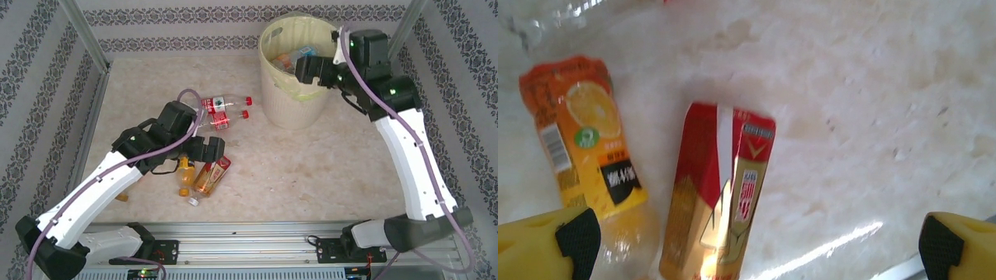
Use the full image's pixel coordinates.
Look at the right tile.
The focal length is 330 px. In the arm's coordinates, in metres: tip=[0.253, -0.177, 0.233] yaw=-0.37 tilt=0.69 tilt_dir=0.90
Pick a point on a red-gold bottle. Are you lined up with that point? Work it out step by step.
Red-gold bottle: at (721, 195)
Going straight down, the gripper lands at: (711, 193)
Gap right in the picture ≈ 0.007 m
Gap up in the picture ≈ -0.002 m
Picture right, in the arm's axes = (cos(yaw), sin(yaw)) = (cos(-0.37), sin(-0.37)) = (0.932, -0.362)
Picture up, in the arm's axes = (-sin(yaw), cos(yaw)) = (0.362, 0.932)
Move = gap right × picture right + gap up × picture up = 0.007 × (0.932, -0.362) + (-0.002) × (0.362, 0.932) = (0.006, -0.004) m
Goal = tip + move = (0.253, -0.177) + (0.006, -0.004) = (0.259, -0.181) m
Distance to move = √(0.006² + (-0.004)²) = 0.007 m
Lined up (within 0.02 m)? 0.007 < 0.02, so yes
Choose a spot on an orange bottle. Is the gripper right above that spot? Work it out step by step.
Orange bottle: at (584, 145)
Going straight down, the gripper lands at: (711, 193)
Gap right in the picture ≈ -0.091 m
Gap up in the picture ≈ 0.033 m
Picture right, in the arm's axes = (cos(yaw), sin(yaw)) = (cos(-0.37), sin(-0.37)) = (0.932, -0.362)
Picture up, in the arm's axes = (-sin(yaw), cos(yaw)) = (0.362, 0.932)
Move = gap right × picture right + gap up × picture up = -0.091 × (0.932, -0.362) + 0.033 × (0.362, 0.932) = (-0.073, 0.064) m
Goal = tip + move = (0.253, -0.177) + (-0.073, 0.064) = (0.180, -0.113) m
Distance to move = √((-0.073)² + 0.064²) = 0.097 m
Lined up (within 0.02 m)? 0.097 ≥ 0.02, so no
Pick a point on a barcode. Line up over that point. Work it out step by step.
Barcode: at (554, 150)
Going straight down, the gripper lands at: (711, 193)
Gap right in the picture ≈ -0.112 m
Gap up in the picture ≈ 0.029 m
Picture right, in the arm's axes = (cos(yaw), sin(yaw)) = (cos(-0.37), sin(-0.37)) = (0.932, -0.362)
Picture up, in the arm's axes = (-sin(yaw), cos(yaw)) = (0.362, 0.932)
Move = gap right × picture right + gap up × picture up = -0.112 × (0.932, -0.362) + 0.029 × (0.362, 0.932) = (-0.094, 0.068) m
Goal = tip + move = (0.253, -0.177) + (-0.094, 0.068) = (0.159, -0.109) m
Distance to move = √((-0.094)² + 0.068²) = 0.116 m
Already lined up (within 0.02 m)? 0.116 ≥ 0.02, so no
